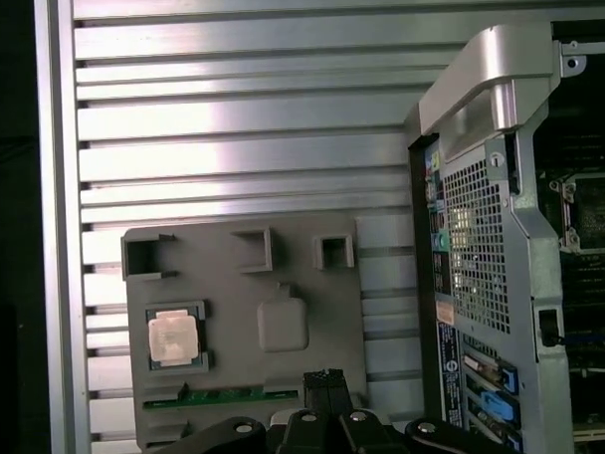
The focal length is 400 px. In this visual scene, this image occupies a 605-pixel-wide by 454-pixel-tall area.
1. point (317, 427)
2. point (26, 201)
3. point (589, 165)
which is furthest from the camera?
point (26, 201)

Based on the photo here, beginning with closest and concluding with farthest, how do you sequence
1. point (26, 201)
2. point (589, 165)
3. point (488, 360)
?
1. point (488, 360)
2. point (589, 165)
3. point (26, 201)

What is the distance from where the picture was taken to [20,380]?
1170 millimetres

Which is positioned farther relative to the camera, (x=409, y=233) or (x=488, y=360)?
(x=409, y=233)

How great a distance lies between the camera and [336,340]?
1.212ft

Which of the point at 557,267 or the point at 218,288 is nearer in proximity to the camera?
the point at 557,267

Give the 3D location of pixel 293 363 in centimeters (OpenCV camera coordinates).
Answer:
(-0.9, 12.8, 36.6)

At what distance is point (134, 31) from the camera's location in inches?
15.25

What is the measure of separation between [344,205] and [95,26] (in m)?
0.302

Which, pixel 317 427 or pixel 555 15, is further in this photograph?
pixel 555 15

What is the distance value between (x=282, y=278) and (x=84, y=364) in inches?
8.11

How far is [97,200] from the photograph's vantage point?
0.379 meters

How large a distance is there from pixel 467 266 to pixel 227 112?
0.846 feet

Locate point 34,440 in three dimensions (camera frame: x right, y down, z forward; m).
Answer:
(-0.808, 0.643, 1.161)

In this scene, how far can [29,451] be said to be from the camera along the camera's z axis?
1.159 meters

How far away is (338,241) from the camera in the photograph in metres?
0.348

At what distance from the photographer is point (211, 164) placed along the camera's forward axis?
15.03 inches

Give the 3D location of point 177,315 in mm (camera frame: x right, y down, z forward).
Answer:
(-112, 79, 353)

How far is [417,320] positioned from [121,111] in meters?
0.350

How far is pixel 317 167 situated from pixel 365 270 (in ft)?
0.357

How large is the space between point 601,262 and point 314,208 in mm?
271

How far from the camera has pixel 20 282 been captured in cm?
118.8

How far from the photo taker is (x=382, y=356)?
375 millimetres
